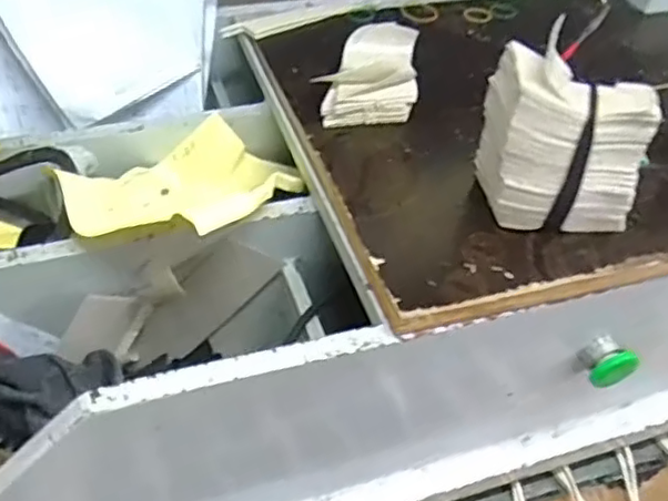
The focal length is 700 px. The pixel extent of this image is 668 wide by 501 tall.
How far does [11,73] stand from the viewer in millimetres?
676

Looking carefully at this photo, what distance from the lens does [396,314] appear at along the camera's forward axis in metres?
0.435

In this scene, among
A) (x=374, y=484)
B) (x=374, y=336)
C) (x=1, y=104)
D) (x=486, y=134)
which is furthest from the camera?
(x=1, y=104)

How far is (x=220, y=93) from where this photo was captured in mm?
769

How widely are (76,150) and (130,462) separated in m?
0.277

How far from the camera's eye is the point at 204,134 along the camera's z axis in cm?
63.3

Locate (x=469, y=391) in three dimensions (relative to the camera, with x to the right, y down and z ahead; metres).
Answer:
(0.135, 0.140, 0.699)

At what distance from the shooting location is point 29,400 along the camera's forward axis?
46.7 cm

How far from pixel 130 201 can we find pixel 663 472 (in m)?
0.552

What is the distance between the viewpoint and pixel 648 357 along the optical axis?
0.812 m

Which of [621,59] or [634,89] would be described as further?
[621,59]

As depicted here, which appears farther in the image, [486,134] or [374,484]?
[374,484]

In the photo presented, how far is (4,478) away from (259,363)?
0.552 feet

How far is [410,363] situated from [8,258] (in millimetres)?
381

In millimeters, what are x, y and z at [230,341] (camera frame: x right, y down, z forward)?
(-94, 83, 639)

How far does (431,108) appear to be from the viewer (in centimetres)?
61.9

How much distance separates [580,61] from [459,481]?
42.5 cm

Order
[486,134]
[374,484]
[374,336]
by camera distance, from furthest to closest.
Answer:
[374,484]
[486,134]
[374,336]

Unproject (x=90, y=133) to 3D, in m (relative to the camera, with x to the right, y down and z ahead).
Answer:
(-0.208, -0.100, 0.603)

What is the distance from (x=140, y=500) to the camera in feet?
1.996

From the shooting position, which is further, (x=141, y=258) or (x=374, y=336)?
(x=141, y=258)

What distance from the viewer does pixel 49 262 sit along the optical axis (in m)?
0.509

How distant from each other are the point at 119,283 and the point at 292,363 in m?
0.190
